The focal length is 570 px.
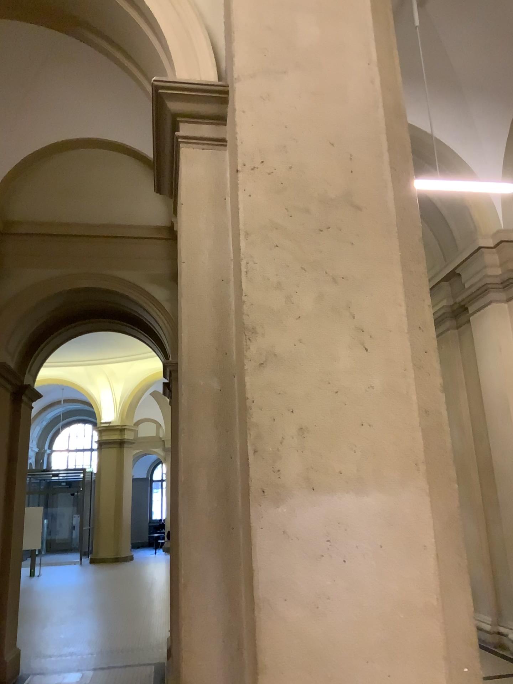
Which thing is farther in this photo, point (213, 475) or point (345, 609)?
point (213, 475)

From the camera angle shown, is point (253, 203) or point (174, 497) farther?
point (253, 203)

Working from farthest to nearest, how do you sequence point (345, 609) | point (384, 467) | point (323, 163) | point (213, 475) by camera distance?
point (323, 163), point (213, 475), point (384, 467), point (345, 609)

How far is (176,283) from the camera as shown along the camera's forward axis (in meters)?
1.94

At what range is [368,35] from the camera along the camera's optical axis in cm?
216

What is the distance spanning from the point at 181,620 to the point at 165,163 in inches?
59.5

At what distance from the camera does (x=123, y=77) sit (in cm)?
283

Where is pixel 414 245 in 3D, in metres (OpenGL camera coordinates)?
(0.57, 0.32, -2.06)

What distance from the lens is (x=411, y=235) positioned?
6.71 feet

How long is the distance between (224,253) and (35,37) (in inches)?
67.6

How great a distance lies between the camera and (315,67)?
2.05 m

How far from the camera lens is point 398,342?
180 centimetres

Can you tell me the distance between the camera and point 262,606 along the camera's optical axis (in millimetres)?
1506

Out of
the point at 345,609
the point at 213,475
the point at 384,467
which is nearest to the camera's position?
the point at 345,609

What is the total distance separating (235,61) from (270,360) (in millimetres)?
1147

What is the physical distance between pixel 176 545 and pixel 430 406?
947mm

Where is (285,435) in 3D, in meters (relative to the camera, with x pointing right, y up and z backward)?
(0.09, -0.29, -1.65)

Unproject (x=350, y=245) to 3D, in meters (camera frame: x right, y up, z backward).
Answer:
(0.31, 0.29, -1.86)

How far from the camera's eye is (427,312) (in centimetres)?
209

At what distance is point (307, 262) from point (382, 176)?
438 millimetres

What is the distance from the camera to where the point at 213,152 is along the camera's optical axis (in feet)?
6.89

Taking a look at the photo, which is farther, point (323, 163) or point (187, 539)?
point (323, 163)

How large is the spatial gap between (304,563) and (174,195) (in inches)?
50.9
